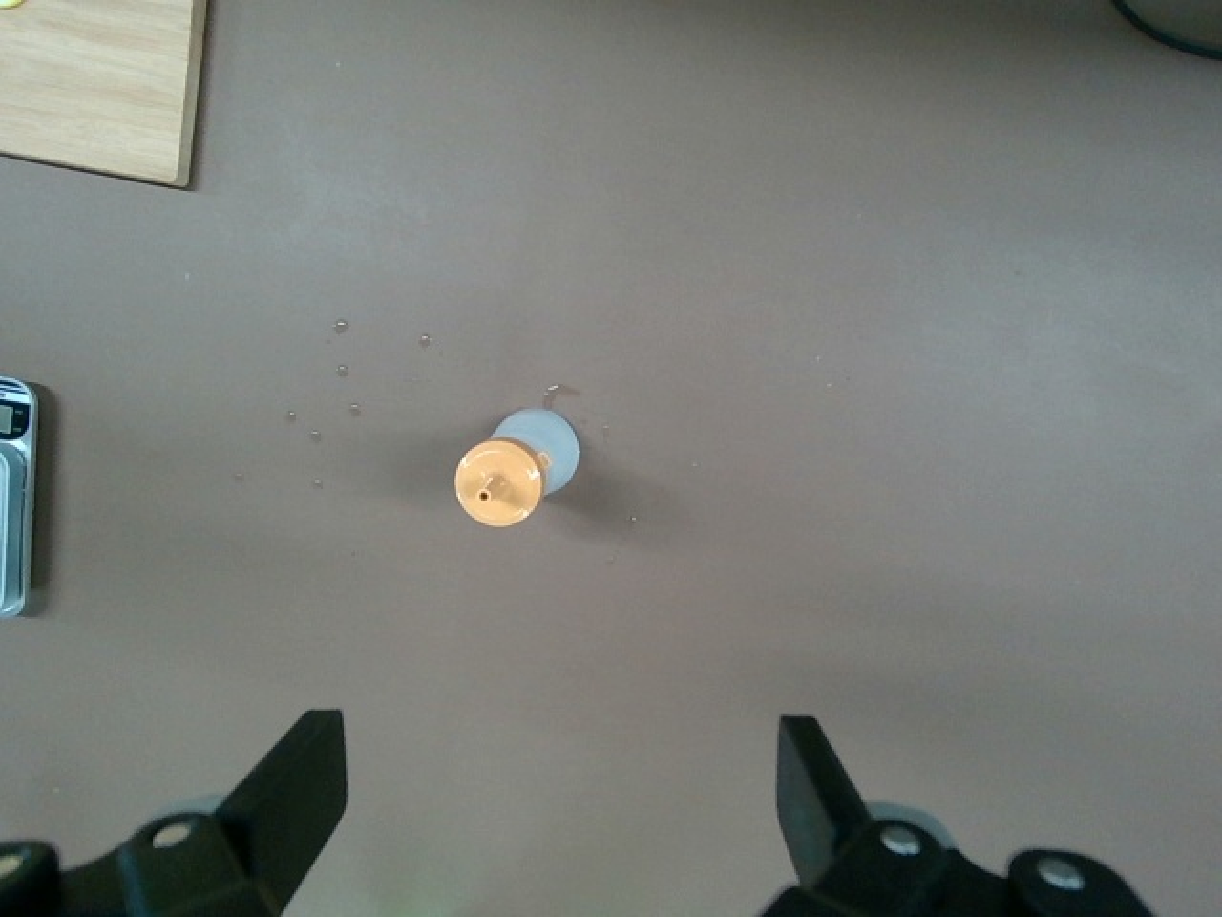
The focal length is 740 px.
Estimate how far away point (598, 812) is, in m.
0.651
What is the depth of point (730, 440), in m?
0.599
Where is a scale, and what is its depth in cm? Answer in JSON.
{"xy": [20, 402], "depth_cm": 59.5}
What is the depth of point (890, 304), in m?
0.580
